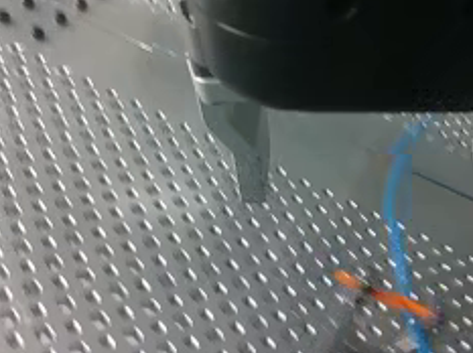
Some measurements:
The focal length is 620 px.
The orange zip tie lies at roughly 16 in from the camera.
